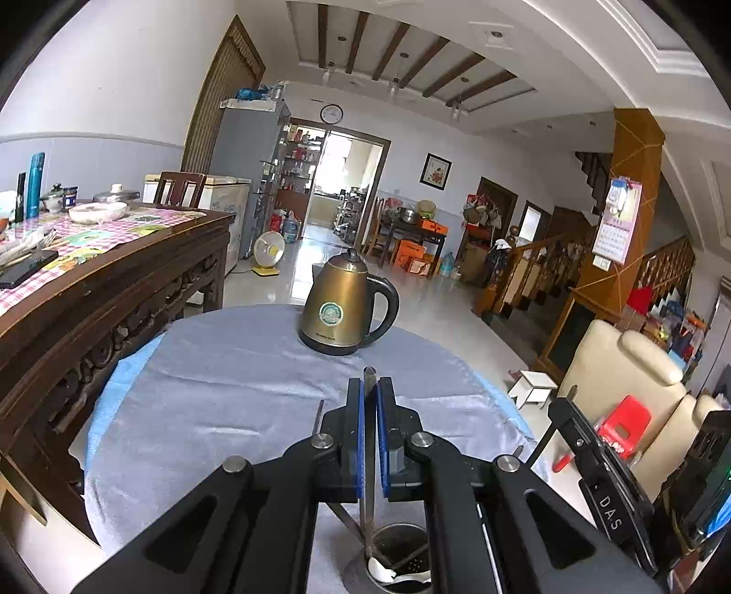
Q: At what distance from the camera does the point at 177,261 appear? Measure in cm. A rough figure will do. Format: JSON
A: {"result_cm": 54}
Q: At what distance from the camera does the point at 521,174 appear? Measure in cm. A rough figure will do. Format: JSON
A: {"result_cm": 421}
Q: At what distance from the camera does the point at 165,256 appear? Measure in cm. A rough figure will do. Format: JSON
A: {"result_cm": 48}
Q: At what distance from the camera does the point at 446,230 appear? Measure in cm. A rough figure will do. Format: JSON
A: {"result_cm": 394}
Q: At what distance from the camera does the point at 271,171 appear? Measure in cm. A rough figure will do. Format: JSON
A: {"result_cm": 287}
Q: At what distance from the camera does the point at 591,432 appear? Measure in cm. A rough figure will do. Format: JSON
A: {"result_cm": 12}
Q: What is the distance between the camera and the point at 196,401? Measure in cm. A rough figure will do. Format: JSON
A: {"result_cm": 37}
